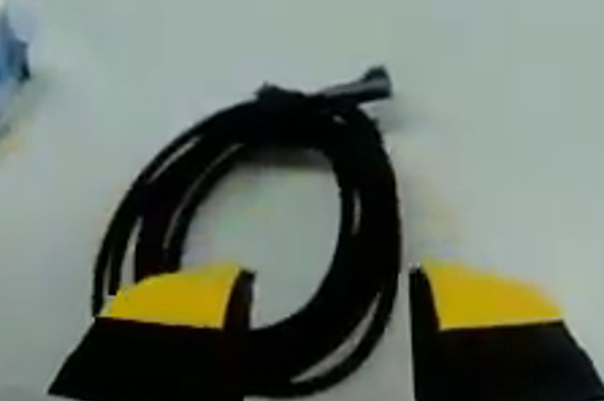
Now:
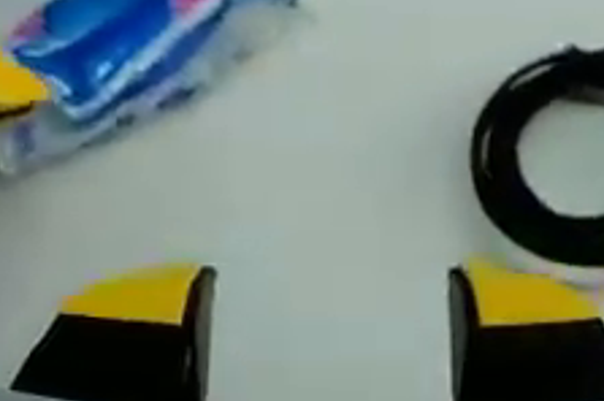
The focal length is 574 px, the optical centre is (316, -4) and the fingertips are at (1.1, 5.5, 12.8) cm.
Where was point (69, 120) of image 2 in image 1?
out of view
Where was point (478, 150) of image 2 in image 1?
[118, 243]
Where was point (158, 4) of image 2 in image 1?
out of view
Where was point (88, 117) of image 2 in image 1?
out of view
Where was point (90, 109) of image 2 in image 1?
out of view
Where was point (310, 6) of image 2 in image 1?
[53, 71]
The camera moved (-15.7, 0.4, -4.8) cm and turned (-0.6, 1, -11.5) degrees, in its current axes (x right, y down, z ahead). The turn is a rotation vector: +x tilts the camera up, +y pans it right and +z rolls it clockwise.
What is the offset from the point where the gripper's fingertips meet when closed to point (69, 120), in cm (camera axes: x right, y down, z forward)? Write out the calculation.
In image 1: out of view, so can't triangulate
Depth ≈ 30.4 cm
Right of the camera ≈ -14.3 cm
Down from the camera ≈ 7.2 cm
From the fingertips = (right, down, depth) − fingertips = (-14.3, 7.2, 30.4) − (1.1, 5.5, 12.8) = (-15.4, 1.7, 17.6) cm
If I closed now, would that point be between the fingertips? no
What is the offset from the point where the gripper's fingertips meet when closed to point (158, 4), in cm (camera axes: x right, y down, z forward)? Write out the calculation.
In image 1: out of view, so can't triangulate
Depth ≈ 35.4 cm
Right of the camera ≈ -10.0 cm
Down from the camera ≈ 0.5 cm
From the fingertips = (right, down, depth) − fingertips = (-10.0, 0.5, 35.4) − (1.1, 5.5, 12.8) = (-11.1, -5.0, 22.6) cm
If I closed now, would that point be between the fingertips? no
